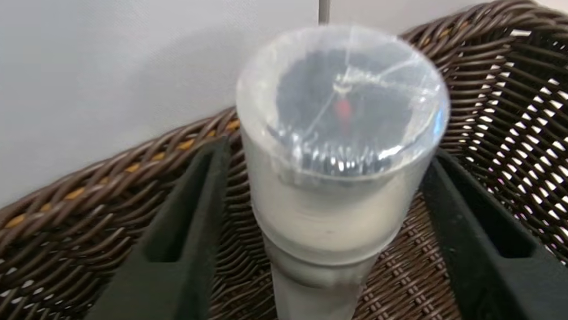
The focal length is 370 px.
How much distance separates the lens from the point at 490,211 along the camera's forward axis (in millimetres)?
94

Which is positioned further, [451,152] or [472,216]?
[451,152]

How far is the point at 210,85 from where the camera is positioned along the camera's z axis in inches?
5.47

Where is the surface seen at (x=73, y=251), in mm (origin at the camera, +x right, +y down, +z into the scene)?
(-81, 35, 142)

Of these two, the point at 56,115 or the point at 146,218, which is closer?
the point at 56,115

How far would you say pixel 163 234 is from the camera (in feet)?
0.294

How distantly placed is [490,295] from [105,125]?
4.99 inches

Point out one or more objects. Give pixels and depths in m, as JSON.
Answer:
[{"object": "white bottle", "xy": [323, 209], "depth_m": 0.078}]

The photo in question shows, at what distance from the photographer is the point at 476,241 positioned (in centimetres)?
8.5

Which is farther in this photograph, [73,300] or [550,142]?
[550,142]

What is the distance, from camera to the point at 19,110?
0.112 meters

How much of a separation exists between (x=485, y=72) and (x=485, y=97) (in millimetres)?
15

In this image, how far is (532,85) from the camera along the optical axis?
0.179 metres

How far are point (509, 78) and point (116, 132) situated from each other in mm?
188

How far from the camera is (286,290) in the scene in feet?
0.402

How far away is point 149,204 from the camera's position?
145mm

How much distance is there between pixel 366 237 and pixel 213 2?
0.279 feet

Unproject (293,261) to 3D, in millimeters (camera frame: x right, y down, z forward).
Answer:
(3, 27, 98)
